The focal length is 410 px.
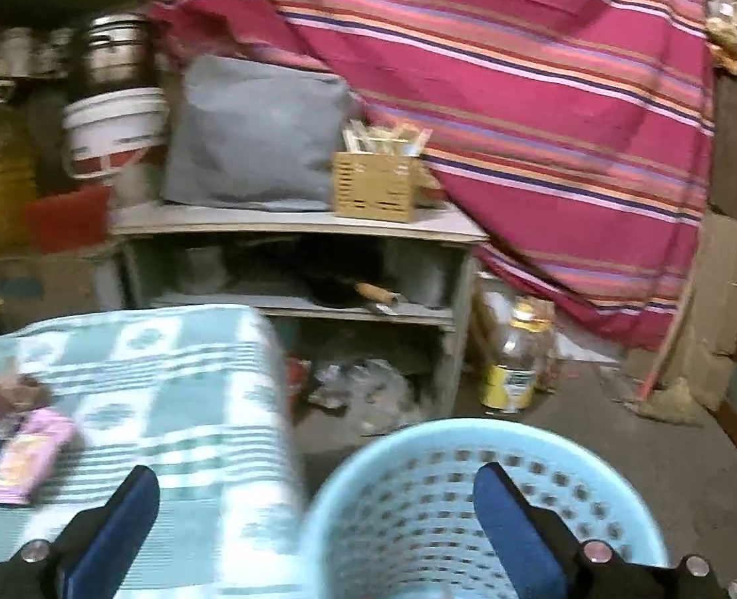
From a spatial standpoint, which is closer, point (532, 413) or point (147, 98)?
point (147, 98)

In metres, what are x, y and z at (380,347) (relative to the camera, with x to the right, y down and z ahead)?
(0.031, 0.125, 1.067)

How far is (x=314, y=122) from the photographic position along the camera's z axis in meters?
0.78

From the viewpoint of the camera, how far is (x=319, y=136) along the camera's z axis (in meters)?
0.79

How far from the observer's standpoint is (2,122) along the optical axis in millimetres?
669

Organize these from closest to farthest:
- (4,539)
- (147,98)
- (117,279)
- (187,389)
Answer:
(4,539), (187,389), (117,279), (147,98)

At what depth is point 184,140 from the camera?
89.8 centimetres

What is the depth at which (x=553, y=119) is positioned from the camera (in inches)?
39.43

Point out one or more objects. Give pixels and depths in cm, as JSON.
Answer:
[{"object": "table", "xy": [180, 578], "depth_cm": 18.2}, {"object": "light blue basket", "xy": [446, 498], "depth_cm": 33.2}, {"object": "bottle", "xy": [516, 365], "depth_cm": 106.2}]

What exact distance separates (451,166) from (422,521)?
924 millimetres

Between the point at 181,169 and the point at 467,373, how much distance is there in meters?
1.00

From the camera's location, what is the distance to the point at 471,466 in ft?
1.06

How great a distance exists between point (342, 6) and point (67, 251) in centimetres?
91.8

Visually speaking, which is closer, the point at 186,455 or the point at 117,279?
the point at 186,455

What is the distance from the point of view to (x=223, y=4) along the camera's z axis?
893 millimetres

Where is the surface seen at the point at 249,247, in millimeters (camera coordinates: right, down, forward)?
(-300, -136, 1014)

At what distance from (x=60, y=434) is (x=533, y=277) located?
49.02 inches

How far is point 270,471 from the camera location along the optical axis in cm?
27.6
